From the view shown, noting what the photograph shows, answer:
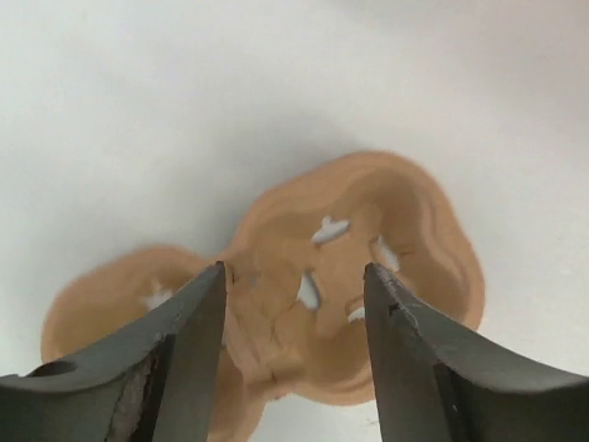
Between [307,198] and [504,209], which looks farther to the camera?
[504,209]

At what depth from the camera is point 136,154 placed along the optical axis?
0.280m

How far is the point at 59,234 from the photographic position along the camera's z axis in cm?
28.4

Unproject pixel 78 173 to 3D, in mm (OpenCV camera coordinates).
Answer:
(-125, -28, 284)

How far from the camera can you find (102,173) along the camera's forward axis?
0.282 m

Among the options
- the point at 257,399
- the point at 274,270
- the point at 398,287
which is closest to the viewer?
the point at 398,287

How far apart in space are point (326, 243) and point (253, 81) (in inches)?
3.89

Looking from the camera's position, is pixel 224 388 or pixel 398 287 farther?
pixel 224 388

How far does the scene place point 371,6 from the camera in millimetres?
267

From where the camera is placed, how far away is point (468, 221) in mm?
259

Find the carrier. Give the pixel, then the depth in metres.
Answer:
(351, 280), 0.264 metres

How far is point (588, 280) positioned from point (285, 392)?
166mm

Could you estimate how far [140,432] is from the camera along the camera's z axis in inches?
2.79

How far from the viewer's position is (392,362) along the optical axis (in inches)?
4.16

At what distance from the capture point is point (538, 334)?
25.4 centimetres

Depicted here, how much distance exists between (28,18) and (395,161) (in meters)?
0.234

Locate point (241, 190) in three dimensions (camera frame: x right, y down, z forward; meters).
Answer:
(-0.030, -0.017, 0.273)

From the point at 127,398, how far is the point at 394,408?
0.060 metres
